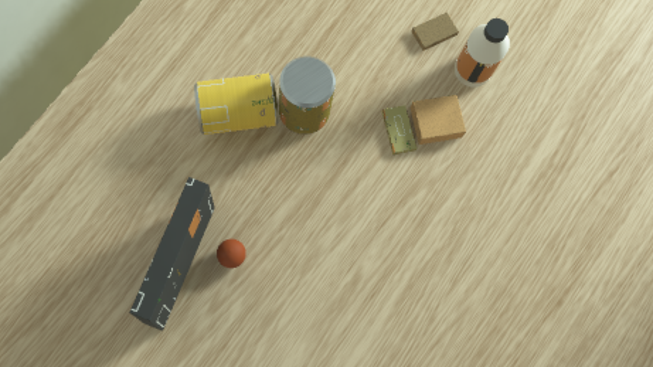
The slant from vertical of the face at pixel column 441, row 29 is 89 deg.
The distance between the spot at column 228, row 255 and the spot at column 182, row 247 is 9.5 cm.
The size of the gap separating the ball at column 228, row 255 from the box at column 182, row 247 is 2.8 cm.
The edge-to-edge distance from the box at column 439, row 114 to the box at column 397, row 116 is 0.6 cm.
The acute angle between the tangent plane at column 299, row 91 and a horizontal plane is 0 deg.
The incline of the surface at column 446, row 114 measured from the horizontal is 0 deg.
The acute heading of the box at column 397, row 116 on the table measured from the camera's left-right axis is 77 deg.
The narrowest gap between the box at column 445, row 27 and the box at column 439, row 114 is 8.5 cm.
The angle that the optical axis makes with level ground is 73 deg.
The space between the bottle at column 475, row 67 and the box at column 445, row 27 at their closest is 3.1 cm.
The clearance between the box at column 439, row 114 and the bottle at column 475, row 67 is 3.2 cm.
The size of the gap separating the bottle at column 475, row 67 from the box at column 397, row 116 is 9.3 cm.
